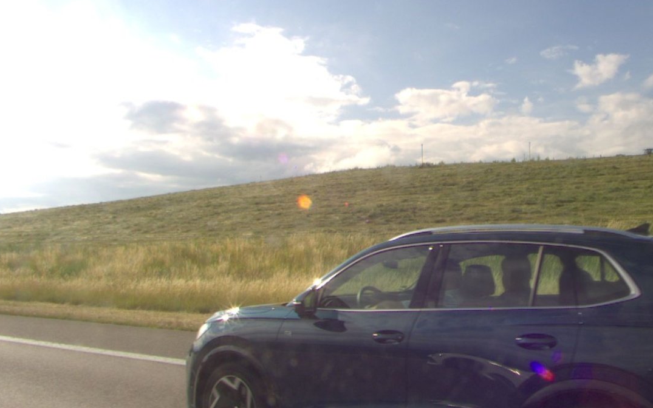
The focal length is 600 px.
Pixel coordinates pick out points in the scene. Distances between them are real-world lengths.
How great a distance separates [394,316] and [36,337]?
34.8ft

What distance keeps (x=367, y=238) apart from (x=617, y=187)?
2125cm

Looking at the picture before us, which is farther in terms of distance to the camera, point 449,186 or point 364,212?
point 449,186

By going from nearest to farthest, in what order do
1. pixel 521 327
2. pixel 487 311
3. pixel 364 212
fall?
pixel 521 327
pixel 487 311
pixel 364 212

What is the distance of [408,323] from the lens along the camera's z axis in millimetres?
3532

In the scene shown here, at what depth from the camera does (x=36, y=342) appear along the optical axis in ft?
37.4

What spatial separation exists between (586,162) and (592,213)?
4141 centimetres

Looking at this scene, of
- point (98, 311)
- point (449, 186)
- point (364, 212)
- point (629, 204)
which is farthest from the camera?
point (449, 186)

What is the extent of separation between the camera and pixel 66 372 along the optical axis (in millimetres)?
8321

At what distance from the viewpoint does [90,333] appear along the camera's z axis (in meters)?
12.7

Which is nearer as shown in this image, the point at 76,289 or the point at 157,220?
the point at 76,289

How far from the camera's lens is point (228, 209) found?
68909mm

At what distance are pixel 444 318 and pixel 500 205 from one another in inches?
1662

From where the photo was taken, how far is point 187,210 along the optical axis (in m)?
76.0

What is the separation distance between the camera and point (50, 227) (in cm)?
7498

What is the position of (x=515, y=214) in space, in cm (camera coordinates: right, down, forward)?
(1245, 63, 3810)

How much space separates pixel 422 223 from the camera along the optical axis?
4160cm

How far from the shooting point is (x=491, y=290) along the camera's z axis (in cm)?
357

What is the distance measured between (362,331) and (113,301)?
19220 millimetres

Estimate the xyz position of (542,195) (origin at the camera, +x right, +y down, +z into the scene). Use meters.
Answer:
(16.80, -0.71, 44.82)

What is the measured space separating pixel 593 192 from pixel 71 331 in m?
38.4

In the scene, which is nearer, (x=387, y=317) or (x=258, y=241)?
(x=387, y=317)

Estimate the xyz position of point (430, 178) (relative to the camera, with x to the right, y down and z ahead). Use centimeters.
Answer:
(1327, -303, 7431)
